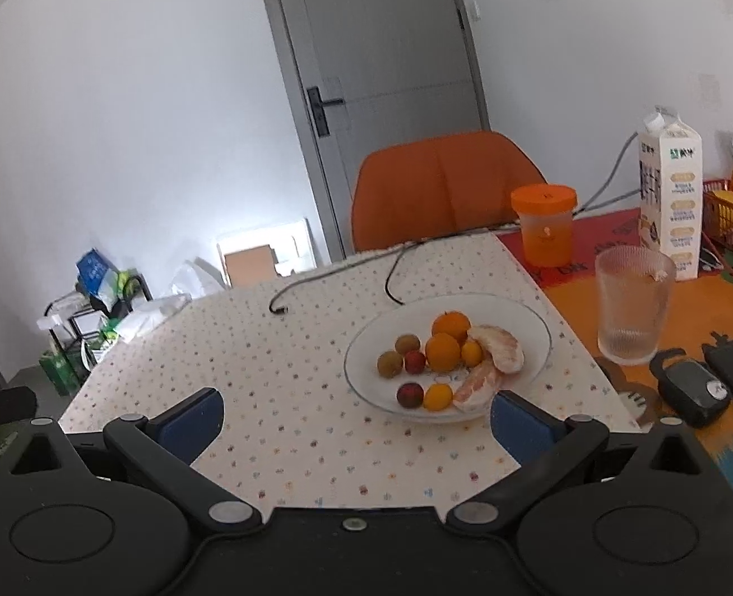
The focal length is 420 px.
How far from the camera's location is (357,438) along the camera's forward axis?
0.368m

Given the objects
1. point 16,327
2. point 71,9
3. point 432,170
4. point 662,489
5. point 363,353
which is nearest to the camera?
point 662,489

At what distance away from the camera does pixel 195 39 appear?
1530 mm

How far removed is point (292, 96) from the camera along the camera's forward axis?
1684 millimetres

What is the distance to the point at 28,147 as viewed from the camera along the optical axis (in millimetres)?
1606

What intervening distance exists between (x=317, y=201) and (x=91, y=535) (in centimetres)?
192.9

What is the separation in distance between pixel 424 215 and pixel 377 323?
0.533 m

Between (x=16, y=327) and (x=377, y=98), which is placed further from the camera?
(x=16, y=327)

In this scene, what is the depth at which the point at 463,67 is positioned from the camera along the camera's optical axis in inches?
66.42

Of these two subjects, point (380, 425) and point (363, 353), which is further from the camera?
point (363, 353)

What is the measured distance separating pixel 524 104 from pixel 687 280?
1181 mm

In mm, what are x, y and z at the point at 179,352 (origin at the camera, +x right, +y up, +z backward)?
(-286, -84, -593)

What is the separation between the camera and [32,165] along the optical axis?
1.650 meters

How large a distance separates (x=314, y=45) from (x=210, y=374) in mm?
1623

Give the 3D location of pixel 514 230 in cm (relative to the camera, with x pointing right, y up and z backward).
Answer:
(27.6, 12.5, -74.1)

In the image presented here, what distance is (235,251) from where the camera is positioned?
194.5 cm

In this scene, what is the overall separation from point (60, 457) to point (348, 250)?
6.456 feet

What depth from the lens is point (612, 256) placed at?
0.376m

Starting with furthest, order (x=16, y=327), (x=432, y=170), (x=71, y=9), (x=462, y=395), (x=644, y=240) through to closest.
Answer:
(x=16, y=327)
(x=71, y=9)
(x=432, y=170)
(x=644, y=240)
(x=462, y=395)

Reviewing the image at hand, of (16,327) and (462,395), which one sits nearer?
(462,395)

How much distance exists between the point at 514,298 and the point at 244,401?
35.7cm

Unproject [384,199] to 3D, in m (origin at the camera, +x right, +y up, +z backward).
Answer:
(0.040, 0.220, -0.918)

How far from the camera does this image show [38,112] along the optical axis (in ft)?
5.041
